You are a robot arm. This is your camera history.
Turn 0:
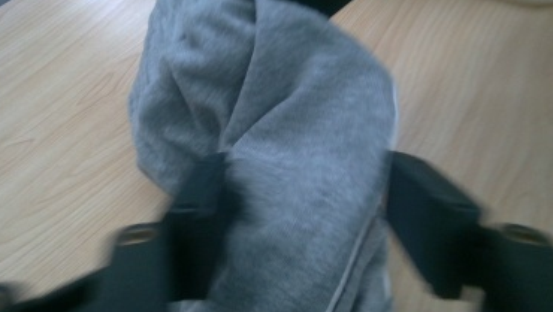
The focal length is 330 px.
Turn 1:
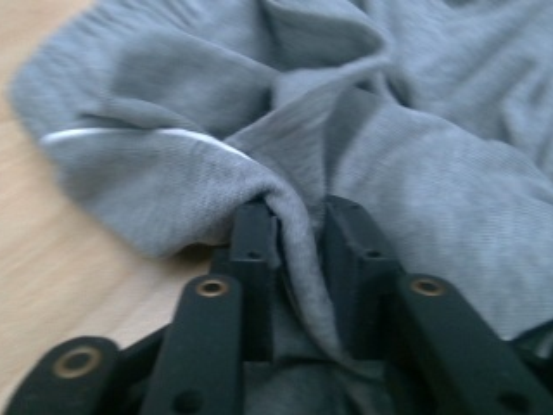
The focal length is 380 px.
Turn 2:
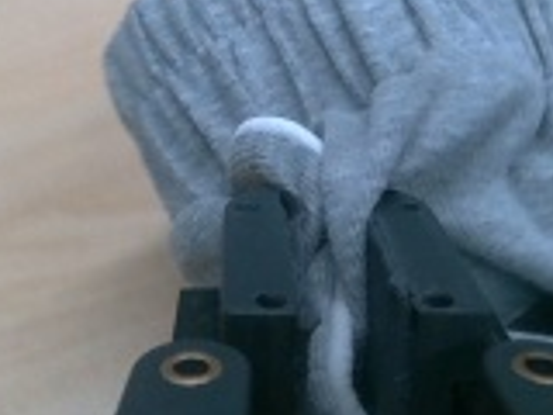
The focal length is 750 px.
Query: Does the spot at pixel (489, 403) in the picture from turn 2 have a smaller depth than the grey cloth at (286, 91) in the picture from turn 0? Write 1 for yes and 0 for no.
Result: 1
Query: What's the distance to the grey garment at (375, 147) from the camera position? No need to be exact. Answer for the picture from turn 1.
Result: 12 centimeters
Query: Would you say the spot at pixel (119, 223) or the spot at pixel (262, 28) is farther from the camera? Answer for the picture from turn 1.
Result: the spot at pixel (262, 28)
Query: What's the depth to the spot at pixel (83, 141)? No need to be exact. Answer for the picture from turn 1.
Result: 11 centimeters
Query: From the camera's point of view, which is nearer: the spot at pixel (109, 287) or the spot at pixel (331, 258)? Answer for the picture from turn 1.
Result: the spot at pixel (331, 258)
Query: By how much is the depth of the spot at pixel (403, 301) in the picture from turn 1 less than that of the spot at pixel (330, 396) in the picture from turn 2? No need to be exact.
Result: 2 centimeters
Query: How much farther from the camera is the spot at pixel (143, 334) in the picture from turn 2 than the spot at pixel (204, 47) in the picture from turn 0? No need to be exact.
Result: 7 centimeters
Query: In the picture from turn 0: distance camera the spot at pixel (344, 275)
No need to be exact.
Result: 8 centimeters
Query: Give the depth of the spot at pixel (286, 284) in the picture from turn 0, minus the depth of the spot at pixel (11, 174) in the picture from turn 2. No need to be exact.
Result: -12 centimeters
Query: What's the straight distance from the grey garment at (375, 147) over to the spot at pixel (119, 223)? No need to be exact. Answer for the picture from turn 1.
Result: 9 centimeters
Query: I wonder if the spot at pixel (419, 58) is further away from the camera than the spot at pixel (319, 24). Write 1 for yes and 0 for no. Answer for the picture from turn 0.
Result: 1
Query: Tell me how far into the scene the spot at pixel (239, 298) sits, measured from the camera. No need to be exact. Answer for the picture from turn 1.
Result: 7 centimeters
